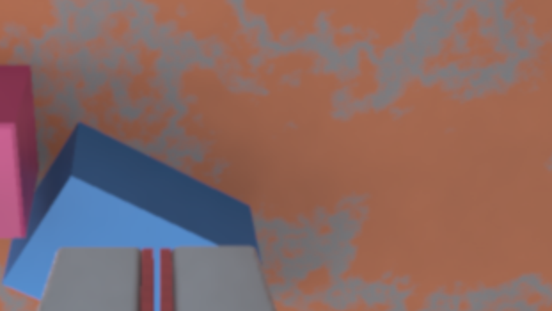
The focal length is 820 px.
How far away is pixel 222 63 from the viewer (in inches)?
13.17

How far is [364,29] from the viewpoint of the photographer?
33.6cm

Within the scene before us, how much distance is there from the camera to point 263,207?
37.6 cm

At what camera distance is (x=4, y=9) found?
12.13 inches

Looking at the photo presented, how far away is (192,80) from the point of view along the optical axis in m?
0.337

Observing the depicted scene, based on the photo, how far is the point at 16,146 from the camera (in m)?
0.286

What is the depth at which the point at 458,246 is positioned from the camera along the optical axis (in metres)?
0.403

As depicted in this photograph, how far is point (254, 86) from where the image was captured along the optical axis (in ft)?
1.124
